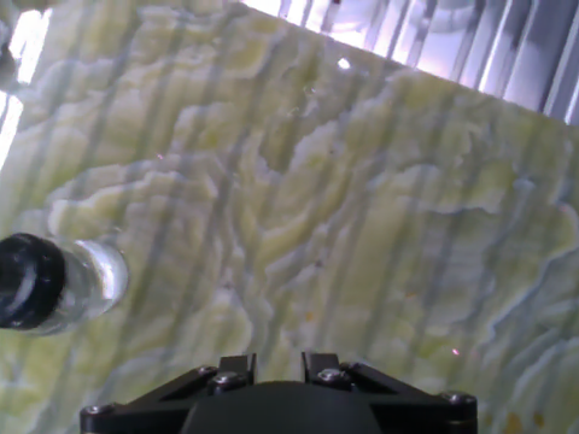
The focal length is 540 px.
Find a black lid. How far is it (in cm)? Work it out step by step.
Location: (13, 275)
Opposite edges: (1, 241), (1, 327)
Apparent span = 327 - 241 = 86 px
True span ≈ 5.6 cm
Depth = focal length × true span / apparent span = 540 × 5.6 / 86 = 35.2 cm
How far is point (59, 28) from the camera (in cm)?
47.1
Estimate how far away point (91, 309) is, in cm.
40.1
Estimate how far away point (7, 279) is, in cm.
34.6
